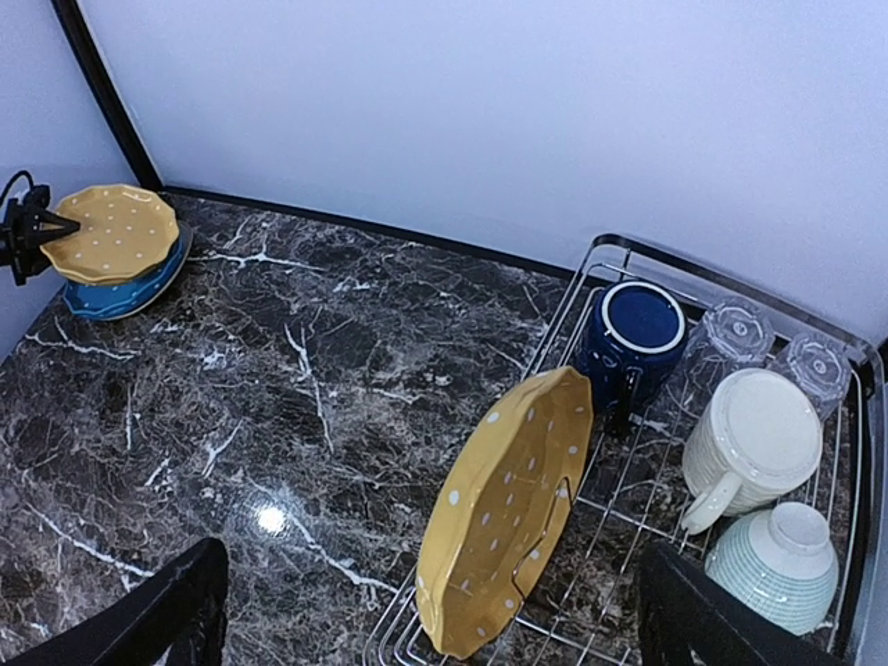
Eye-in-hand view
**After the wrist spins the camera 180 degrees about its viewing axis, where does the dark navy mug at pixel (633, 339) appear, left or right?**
left

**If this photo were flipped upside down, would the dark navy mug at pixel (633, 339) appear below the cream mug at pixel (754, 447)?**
yes

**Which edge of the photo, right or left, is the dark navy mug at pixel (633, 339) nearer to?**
right

